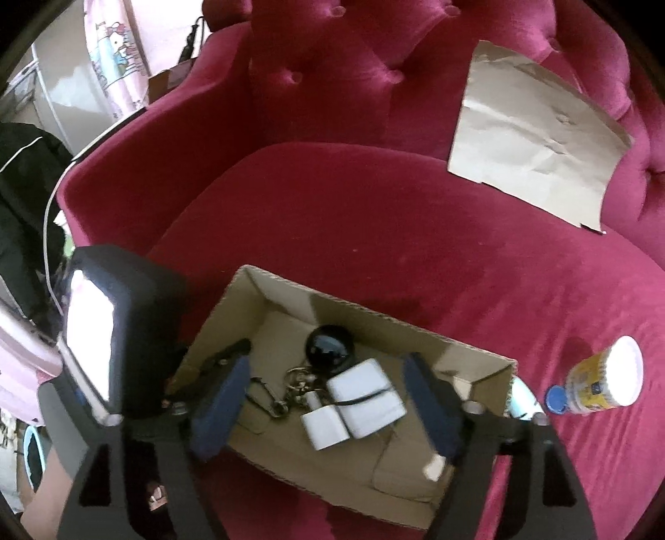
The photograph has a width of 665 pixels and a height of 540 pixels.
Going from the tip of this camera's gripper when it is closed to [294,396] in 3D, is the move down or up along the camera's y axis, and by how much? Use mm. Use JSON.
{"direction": "down", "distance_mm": 52}

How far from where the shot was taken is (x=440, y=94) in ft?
0.931

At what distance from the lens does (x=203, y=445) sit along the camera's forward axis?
0.192 feet

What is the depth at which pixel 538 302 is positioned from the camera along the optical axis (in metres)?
0.210

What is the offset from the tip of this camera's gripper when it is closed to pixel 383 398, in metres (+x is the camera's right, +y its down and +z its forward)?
(0.038, 0.043, 0.038)

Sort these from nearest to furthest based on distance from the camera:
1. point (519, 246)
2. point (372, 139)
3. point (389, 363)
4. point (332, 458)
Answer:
point (332, 458), point (389, 363), point (519, 246), point (372, 139)

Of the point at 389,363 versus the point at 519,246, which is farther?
the point at 519,246

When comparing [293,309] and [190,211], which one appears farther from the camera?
[190,211]

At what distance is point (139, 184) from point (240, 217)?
0.181 metres

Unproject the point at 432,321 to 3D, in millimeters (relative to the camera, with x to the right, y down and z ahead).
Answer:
(96, 31, 222)

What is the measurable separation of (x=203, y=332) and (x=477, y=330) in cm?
23.5

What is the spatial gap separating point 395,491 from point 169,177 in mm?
495

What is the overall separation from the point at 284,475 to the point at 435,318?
7.18 inches

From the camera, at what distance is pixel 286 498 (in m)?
0.157

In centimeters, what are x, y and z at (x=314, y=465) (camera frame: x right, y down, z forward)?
(-1.1, 14.1, 16.8)

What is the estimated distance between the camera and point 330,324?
0.209 meters

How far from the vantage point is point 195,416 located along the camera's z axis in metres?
0.062

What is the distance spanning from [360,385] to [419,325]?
85 millimetres

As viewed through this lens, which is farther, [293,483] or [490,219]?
[490,219]

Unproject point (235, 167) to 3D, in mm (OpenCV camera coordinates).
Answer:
(-176, -227, 421)

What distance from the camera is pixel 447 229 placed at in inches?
10.76

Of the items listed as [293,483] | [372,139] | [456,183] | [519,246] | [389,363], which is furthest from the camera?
[372,139]

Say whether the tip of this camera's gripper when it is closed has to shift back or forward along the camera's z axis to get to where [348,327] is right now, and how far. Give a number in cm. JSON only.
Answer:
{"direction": "forward", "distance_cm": 6.8}

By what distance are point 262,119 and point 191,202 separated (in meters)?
0.237

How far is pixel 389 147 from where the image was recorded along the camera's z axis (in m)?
0.395

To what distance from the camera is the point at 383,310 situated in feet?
0.770

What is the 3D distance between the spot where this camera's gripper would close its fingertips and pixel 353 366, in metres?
0.063
